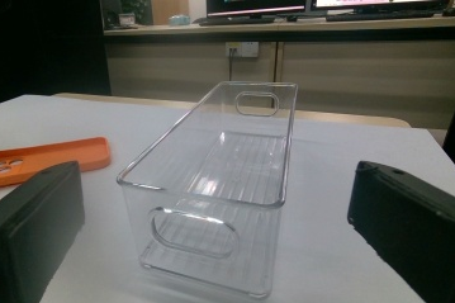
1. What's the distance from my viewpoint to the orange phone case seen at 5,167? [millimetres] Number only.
340
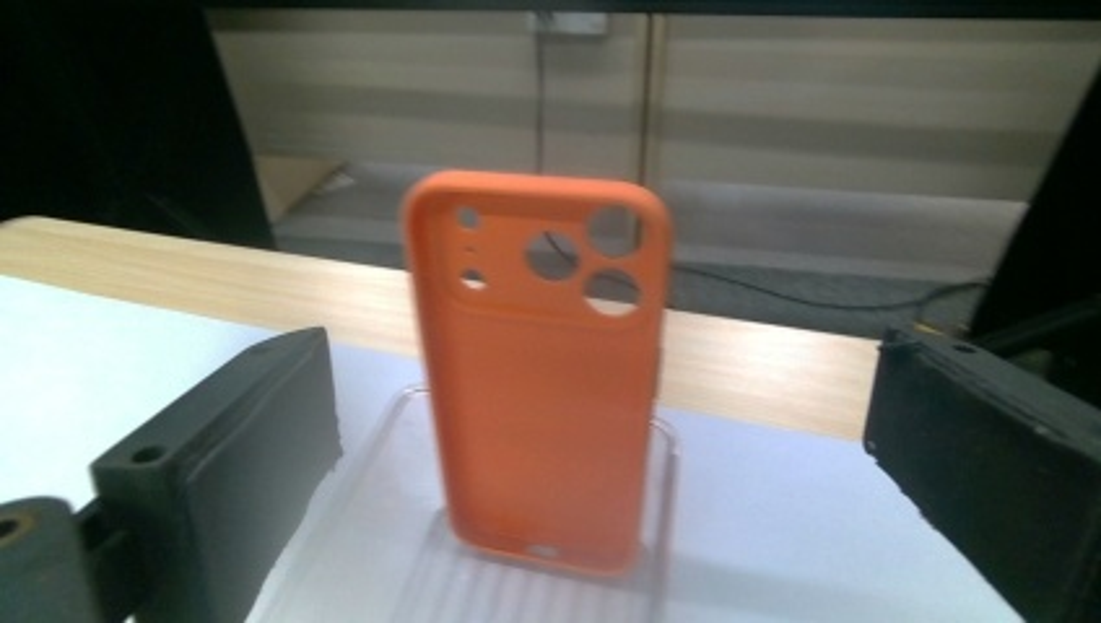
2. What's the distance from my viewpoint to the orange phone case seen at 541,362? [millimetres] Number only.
182
